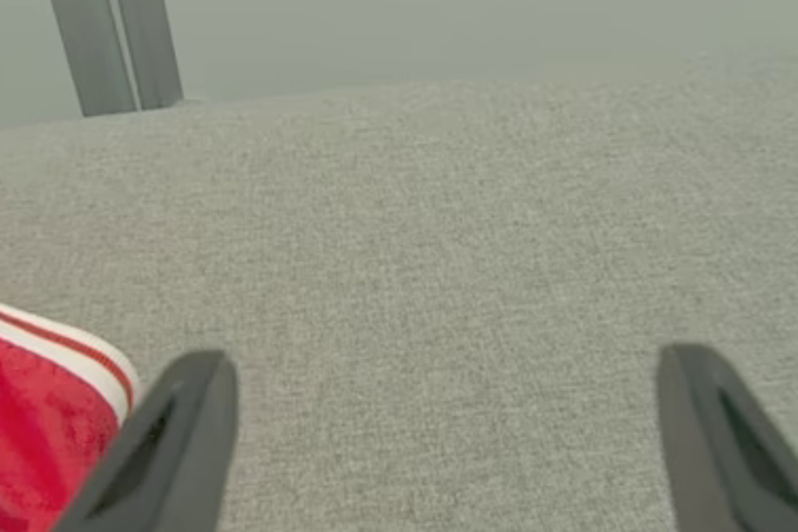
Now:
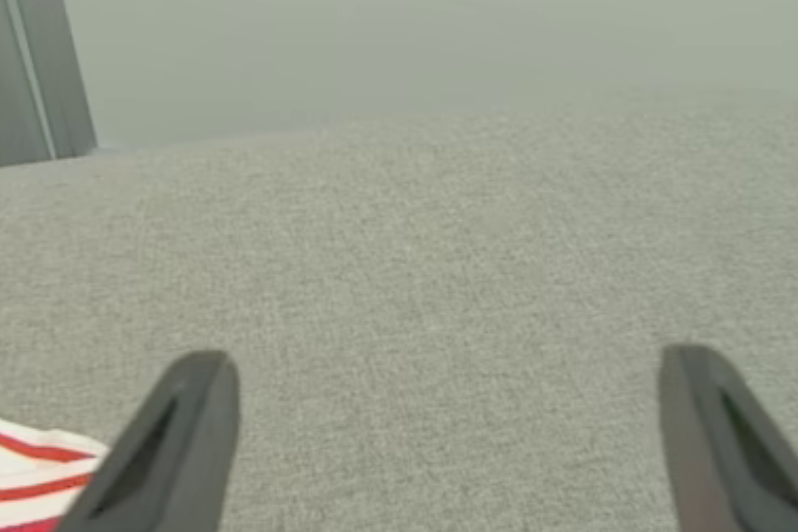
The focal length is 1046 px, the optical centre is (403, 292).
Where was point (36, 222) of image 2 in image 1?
[138, 175]
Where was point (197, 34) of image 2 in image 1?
out of view
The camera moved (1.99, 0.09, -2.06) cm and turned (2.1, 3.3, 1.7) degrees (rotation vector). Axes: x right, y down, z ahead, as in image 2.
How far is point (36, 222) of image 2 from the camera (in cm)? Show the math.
Same point in image 1: (138, 175)
Lens distortion: small
Corrected for the turn = (138, 175) rotated by (-2.1, -3.3, -1.7) degrees = (71, 221)
Shift in x = 71 - 36 = 35 px
Pixels from centre = 71 - 403 = -332 px
Depth = (focal length · move right - pixels from centre · move ahead) / shift = (1046 · 1.99 - (-332) · (-2.06)) / 35 = (2081.54 - 683.92) / 35 = 1397.62 / 35 = 39.9 cm
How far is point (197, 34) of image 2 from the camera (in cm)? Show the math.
Same point in image 1: out of view, so can't triangulate
Depth by eye ≈ 75.1 cm
